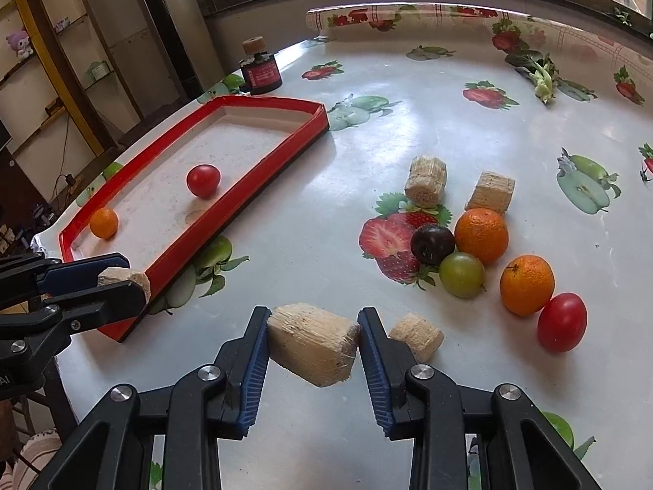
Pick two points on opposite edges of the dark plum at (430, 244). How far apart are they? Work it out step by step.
Real size ≈ 2.8 cm
Edges: (416, 260), (447, 227)
Apparent size = √((447 − 416)² + (260 − 227)²) = 45 px
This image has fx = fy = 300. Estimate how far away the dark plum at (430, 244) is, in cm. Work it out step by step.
Distance from the camera = focal length × real size / apparent size = 300 × 2.8 / 45 = 18.7 cm
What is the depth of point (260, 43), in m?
0.39
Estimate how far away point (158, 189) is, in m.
0.32
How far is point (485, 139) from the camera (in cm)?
25.3
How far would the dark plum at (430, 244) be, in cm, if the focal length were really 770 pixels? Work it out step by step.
Distance from the camera = focal length × real size / apparent size = 770 × 2.8 / 45 = 47.9 cm
